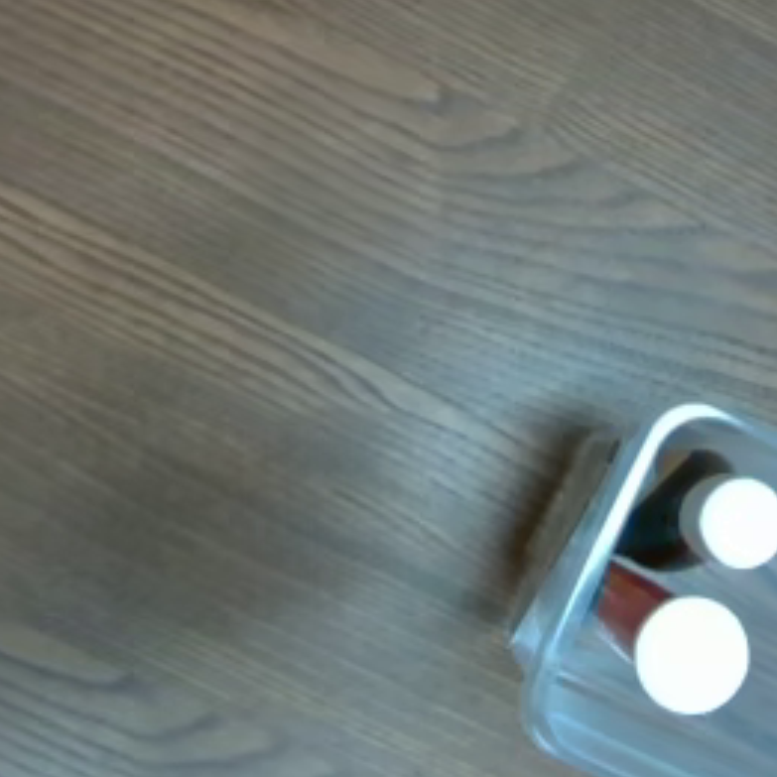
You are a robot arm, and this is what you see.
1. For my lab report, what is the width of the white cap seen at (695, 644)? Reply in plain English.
I'd say 3.4 cm.
